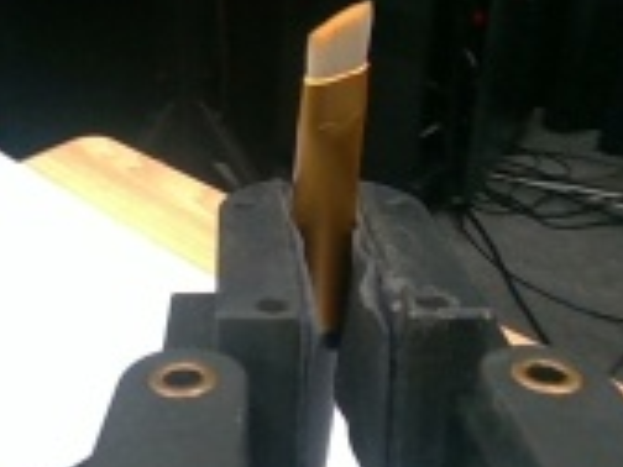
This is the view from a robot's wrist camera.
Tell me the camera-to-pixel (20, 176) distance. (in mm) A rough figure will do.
591 millimetres

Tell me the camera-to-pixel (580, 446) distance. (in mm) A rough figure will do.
64 millimetres

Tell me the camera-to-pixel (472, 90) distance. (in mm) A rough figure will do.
1623 millimetres

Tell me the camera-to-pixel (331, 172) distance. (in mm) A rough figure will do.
96 millimetres

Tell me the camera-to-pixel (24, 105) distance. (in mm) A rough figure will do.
1338 millimetres

